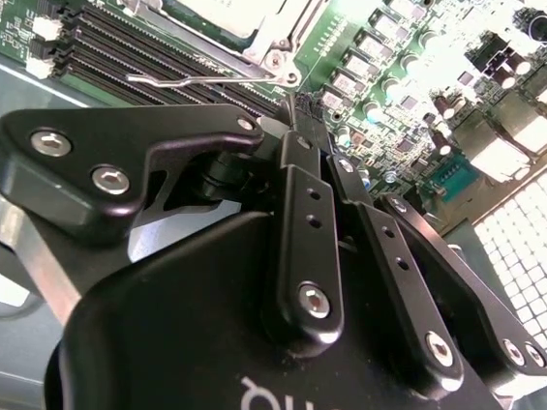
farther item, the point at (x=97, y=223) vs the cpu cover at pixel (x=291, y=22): the cpu cover at pixel (x=291, y=22)
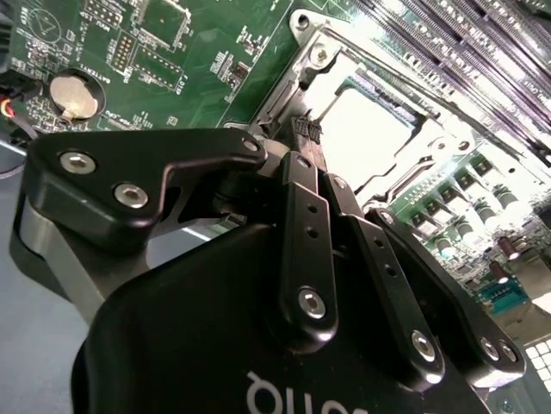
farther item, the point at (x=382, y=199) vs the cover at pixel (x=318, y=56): the point at (x=382, y=199)
